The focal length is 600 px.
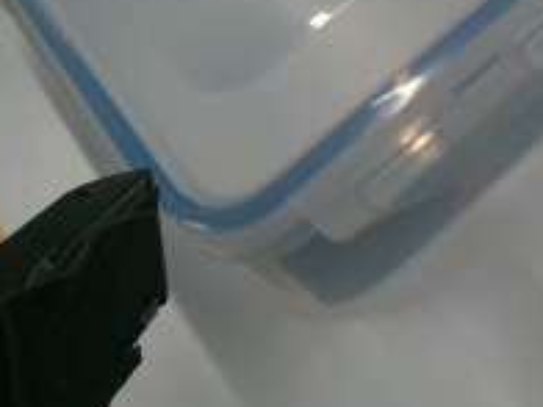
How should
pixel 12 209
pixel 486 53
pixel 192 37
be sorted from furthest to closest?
pixel 12 209 → pixel 192 37 → pixel 486 53

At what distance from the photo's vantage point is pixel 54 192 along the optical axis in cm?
23.5

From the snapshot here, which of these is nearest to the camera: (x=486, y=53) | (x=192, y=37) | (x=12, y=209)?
(x=486, y=53)

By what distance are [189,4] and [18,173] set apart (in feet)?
0.42

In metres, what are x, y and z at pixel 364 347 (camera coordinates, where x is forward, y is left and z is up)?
(0.162, -0.025, -0.038)

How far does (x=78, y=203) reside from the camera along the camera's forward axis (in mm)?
85

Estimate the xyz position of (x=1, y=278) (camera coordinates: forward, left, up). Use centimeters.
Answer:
(7.0, 2.7, -0.8)

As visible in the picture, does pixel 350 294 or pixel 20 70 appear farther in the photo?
pixel 20 70

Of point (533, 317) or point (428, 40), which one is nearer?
point (428, 40)

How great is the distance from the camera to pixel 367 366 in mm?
159

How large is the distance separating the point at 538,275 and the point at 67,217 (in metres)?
0.12

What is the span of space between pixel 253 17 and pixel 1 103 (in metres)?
0.17

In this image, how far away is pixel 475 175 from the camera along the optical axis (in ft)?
0.56

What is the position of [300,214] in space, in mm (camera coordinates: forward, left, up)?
(117, -6, -2)

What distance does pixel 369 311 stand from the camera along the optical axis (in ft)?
0.54

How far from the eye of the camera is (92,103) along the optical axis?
14.7 cm

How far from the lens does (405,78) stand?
0.375 feet

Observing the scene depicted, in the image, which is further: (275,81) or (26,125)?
(26,125)

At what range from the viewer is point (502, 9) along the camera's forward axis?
0.367 feet

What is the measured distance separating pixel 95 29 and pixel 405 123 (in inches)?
3.40

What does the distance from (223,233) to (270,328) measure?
0.218ft

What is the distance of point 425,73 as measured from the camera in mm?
113
